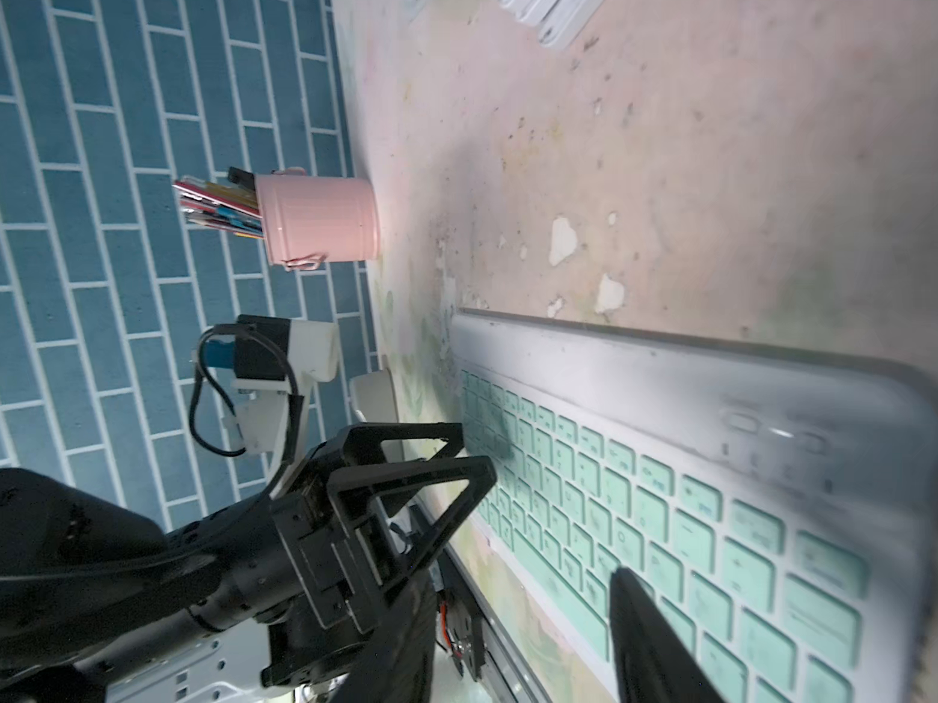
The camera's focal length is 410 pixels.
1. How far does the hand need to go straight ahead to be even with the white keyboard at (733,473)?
About 0.026 m
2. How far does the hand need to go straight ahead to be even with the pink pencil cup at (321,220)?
About 0.384 m
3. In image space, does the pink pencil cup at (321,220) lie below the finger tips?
No
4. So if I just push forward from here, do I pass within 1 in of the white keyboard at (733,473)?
No
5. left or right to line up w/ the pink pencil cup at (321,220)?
Left
